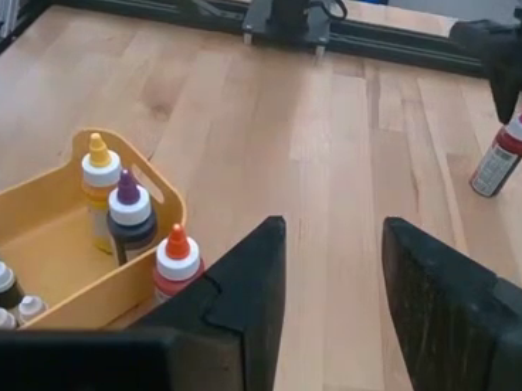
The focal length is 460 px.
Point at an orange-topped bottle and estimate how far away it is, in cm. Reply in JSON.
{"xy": [179, 265], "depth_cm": 29.0}
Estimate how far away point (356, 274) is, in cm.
41.4
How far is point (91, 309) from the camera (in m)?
0.302
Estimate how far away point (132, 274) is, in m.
0.318
